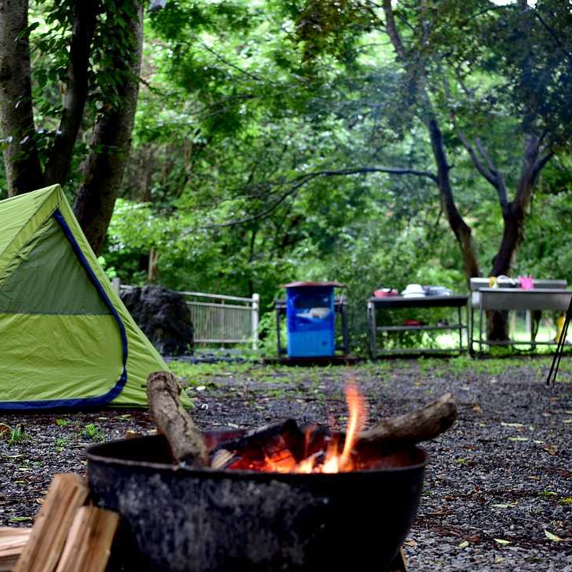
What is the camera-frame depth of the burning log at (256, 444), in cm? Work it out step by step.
Opposite edges: (210, 453), (303, 436)
Real size across the line of sight ≈ 26.8 cm
Size in the image = √((303 - 210)² + (453 - 436)²) = 95 px
Focal length ≈ 880 px
Distance from the camera = focal length × real size / size in the image = 880 × 26.8 / 95 = 248.3 cm
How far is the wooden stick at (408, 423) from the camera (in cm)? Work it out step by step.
Opposite edges: (357, 447), (457, 407)
Real size across the line of sight ≈ 31.2 cm
Size in the image = √((457 - 357)² + (447 - 407)²) = 108 px
Distance from the camera = focal length × real size / size in the image = 880 × 31.2 / 108 = 254.2 cm
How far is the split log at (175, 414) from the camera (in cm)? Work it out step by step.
Opposite edges: (153, 372), (197, 467)
Real size across the line of sight ≈ 30.4 cm
Size in the image = √((197 - 153)² + (467 - 372)²) = 105 px
Distance from the camera = focal length × real size / size in the image = 880 × 30.4 / 105 = 254.8 cm
